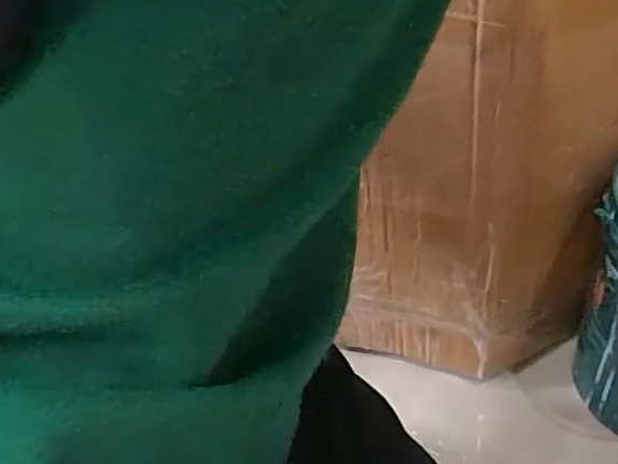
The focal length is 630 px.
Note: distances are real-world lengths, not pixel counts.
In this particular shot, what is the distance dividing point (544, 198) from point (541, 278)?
0.09 m

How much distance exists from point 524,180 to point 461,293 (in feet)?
0.36

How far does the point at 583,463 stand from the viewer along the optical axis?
0.52 metres

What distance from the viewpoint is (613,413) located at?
500 mm

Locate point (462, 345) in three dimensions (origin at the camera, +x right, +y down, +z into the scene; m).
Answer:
(0.135, 0.099, 0.538)

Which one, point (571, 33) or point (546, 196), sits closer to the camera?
point (571, 33)

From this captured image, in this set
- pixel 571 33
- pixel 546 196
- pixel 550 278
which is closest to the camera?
pixel 571 33

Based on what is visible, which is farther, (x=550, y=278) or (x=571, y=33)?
(x=550, y=278)

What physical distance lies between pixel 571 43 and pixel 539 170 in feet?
0.29

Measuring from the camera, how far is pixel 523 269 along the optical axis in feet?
1.64

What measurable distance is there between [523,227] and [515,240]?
0.01m

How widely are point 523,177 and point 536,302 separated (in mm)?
134

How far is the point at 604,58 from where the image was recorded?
428 mm

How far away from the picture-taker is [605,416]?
1.679 feet

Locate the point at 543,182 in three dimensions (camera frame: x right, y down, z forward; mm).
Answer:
(172, -36, 450)

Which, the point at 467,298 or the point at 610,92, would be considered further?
the point at 467,298

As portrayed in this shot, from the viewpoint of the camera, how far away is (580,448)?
0.52 meters

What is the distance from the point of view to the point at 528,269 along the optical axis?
1.643 feet

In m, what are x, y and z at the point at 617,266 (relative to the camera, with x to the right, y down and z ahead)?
(0.221, 0.025, 0.432)

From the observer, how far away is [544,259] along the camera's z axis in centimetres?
50.5

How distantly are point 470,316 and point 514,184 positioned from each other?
12.6 cm

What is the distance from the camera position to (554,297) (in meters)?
0.53

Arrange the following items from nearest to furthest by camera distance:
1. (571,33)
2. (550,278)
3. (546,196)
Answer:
1. (571,33)
2. (546,196)
3. (550,278)
